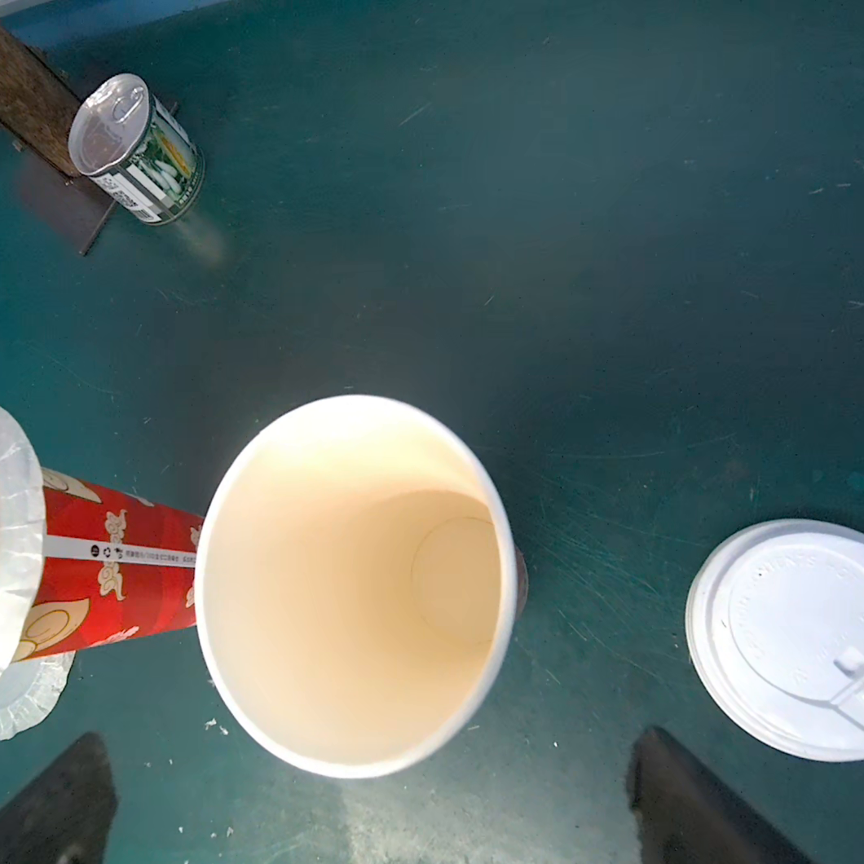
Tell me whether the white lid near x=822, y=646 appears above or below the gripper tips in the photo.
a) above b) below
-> a
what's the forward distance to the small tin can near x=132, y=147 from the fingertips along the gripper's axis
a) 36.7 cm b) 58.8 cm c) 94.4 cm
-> a
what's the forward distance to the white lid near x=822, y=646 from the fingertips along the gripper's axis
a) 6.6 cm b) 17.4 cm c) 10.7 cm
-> c
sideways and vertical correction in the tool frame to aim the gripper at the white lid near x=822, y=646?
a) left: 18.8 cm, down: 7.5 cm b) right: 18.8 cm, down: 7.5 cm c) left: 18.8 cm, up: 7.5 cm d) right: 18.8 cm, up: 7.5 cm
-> b
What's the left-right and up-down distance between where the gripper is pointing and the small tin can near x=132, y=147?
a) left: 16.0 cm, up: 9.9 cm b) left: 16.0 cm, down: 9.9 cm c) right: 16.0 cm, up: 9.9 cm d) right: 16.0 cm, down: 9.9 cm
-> a
